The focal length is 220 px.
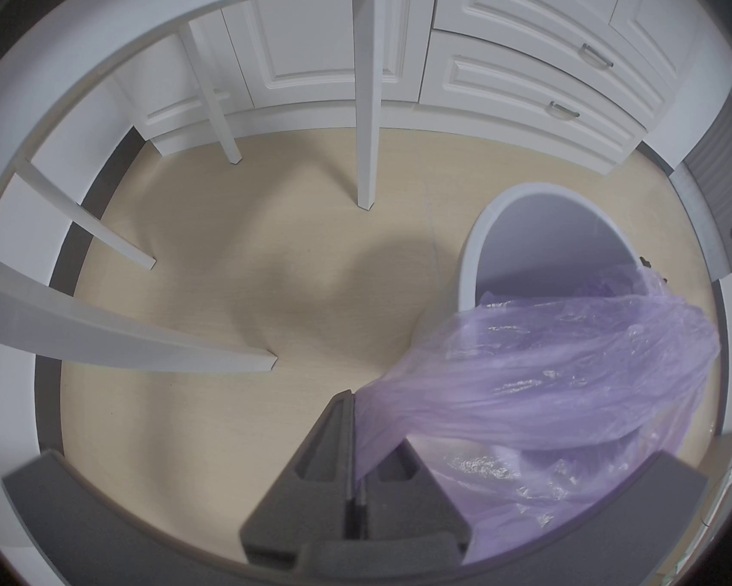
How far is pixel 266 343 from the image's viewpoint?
1.092ft

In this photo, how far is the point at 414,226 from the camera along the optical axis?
406 millimetres

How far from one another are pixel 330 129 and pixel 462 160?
35.0 centimetres

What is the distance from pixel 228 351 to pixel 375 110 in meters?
0.326

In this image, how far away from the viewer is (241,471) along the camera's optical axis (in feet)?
0.873

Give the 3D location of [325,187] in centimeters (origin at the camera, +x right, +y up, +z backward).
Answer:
(-8.4, 21.9, -43.0)

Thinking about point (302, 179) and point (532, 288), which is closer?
point (532, 288)

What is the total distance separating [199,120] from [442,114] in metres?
0.641

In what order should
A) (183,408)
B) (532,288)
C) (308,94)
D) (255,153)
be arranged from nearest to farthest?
(532,288)
(183,408)
(308,94)
(255,153)

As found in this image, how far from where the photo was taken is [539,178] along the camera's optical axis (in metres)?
0.472

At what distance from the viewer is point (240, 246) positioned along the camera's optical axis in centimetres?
38.4

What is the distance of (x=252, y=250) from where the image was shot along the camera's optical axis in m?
0.382

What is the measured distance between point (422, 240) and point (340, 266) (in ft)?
0.518

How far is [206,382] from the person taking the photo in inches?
12.05

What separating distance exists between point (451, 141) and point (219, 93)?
60.0 cm

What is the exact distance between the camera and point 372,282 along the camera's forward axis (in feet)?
1.211

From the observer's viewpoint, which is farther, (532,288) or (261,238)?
(261,238)

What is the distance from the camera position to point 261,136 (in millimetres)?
488

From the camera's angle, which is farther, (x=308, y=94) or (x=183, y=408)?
(x=308, y=94)

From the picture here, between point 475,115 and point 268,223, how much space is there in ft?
1.886

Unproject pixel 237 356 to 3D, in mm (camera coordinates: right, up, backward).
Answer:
(-137, -69, -211)

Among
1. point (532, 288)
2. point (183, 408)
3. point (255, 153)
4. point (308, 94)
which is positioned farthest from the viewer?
point (255, 153)

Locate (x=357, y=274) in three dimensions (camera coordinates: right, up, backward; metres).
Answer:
(-0.015, 0.031, -0.373)
